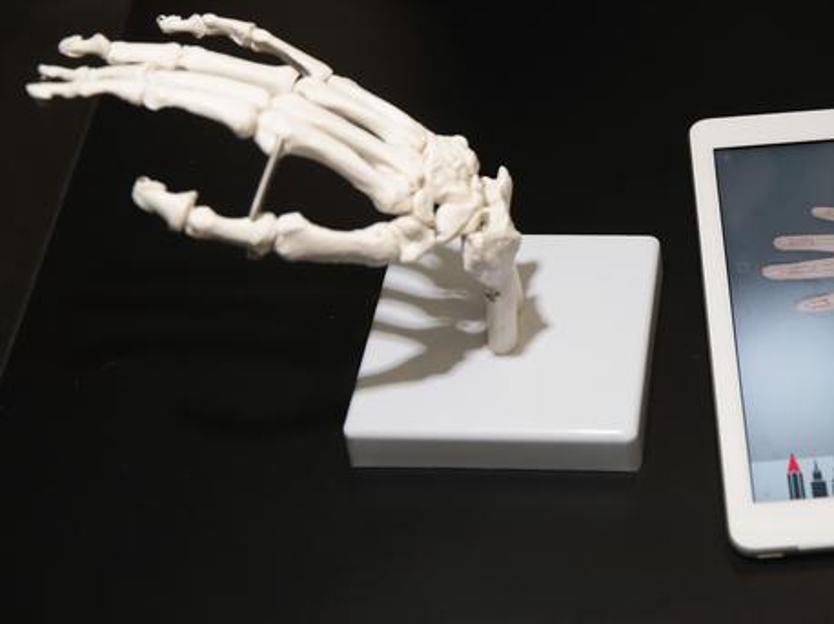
the white display stand width, estimated (centimeters) = 12.5
longest side of the skeleton hand model near (x=315, y=135) (centimeters) = 18.0
the white display stand near (x=516, y=388) ↔ the skeleton hand model near (x=315, y=135) distance (centimeters) = 13.8
distance camera to the skeleton hand model near (x=315, y=135) (centimeters) = 67.1
